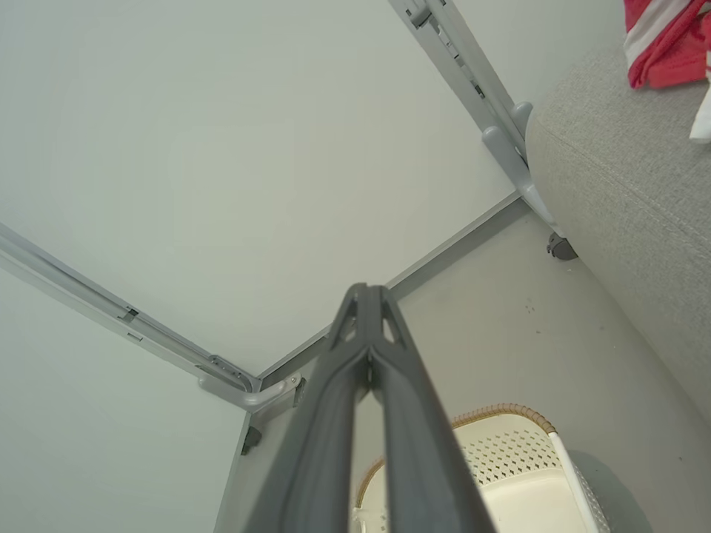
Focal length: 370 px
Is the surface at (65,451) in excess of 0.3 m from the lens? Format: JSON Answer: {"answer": true}
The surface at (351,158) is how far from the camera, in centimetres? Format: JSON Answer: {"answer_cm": 75.7}
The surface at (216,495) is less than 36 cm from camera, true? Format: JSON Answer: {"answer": false}
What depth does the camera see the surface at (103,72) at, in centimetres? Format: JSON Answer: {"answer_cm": 66.1}
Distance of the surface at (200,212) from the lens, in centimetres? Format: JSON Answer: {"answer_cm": 82.8}
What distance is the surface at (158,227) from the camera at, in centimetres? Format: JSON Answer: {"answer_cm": 84.7}
